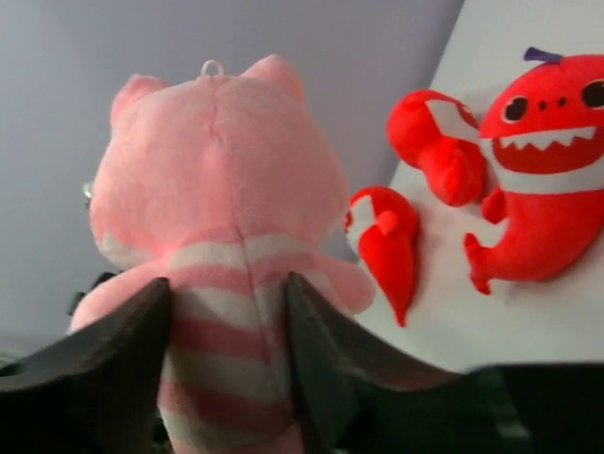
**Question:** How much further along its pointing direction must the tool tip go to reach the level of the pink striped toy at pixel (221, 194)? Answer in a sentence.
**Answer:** Moving straight along its axis, the tool tip reaches the level of the pink striped toy after 0.032 m.

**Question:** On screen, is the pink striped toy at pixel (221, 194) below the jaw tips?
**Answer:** No.

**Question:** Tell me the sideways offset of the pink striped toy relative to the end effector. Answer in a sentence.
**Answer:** In the left-right direction, the pink striped toy is displaced from the claw by 0.003 m left.

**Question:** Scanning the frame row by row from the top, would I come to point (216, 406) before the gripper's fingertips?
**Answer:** No.

